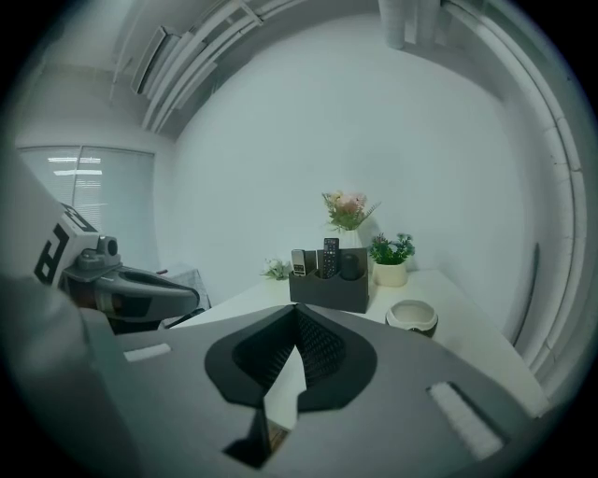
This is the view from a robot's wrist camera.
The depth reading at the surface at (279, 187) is 745 mm.
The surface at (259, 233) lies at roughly 848 mm from the camera.
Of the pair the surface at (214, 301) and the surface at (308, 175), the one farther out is the surface at (214, 301).
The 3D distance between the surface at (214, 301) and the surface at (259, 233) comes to 1032 mm.
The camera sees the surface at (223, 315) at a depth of 397 mm.
